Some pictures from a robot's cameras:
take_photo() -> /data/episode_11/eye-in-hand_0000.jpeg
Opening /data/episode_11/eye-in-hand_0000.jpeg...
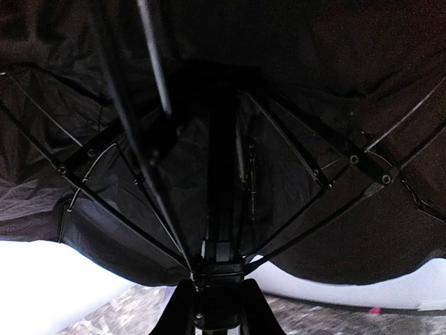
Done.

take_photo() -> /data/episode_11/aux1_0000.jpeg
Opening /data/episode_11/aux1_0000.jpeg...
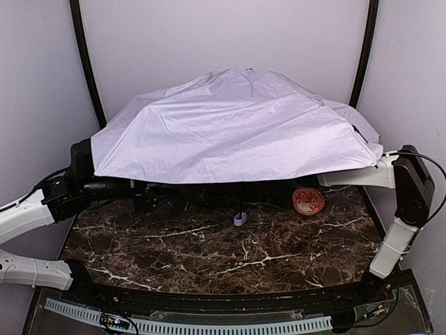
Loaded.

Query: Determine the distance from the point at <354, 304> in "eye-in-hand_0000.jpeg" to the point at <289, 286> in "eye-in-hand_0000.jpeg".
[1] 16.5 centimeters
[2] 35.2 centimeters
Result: [1]
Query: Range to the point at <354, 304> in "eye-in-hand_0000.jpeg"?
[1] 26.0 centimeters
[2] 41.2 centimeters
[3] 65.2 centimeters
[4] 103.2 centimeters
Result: [2]
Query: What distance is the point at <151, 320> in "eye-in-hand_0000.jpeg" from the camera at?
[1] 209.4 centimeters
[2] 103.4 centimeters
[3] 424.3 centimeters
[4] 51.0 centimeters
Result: [4]
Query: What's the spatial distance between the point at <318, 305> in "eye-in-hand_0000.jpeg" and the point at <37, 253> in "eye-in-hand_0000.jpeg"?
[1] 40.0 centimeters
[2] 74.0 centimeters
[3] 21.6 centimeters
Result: [2]
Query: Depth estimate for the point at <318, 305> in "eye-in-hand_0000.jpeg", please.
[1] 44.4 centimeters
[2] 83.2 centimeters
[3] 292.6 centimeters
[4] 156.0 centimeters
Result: [1]
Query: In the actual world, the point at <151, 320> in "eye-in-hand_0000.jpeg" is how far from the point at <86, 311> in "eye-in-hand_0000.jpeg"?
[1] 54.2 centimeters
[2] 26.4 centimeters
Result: [2]
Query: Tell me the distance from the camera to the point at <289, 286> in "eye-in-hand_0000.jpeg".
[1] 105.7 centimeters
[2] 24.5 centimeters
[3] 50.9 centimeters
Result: [3]
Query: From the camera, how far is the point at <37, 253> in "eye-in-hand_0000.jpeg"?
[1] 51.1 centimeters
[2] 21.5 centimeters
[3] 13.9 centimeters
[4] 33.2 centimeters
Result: [1]
